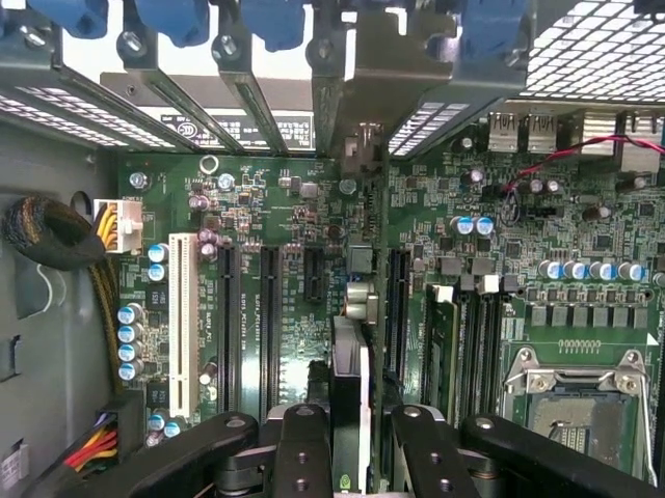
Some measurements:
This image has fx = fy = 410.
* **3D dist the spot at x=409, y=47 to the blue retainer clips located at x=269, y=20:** 30 mm
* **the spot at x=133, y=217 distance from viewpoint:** 184 mm
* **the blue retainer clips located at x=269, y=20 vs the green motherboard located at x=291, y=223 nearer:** The blue retainer clips
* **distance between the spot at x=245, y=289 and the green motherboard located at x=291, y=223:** 39 mm
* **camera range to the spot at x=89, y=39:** 84 mm
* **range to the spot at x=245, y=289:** 200 mm
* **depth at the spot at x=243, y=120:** 135 mm
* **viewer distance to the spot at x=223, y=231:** 198 mm
